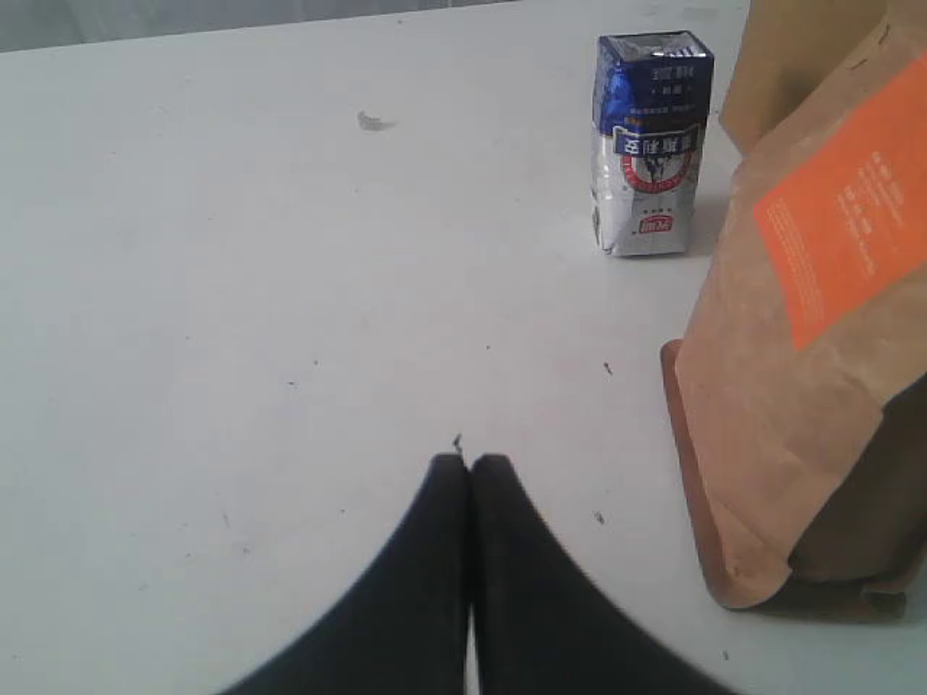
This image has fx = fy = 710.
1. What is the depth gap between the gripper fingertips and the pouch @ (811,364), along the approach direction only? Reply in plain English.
Roughly 62mm ahead of the tips.
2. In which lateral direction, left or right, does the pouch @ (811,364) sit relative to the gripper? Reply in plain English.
Looks like right.
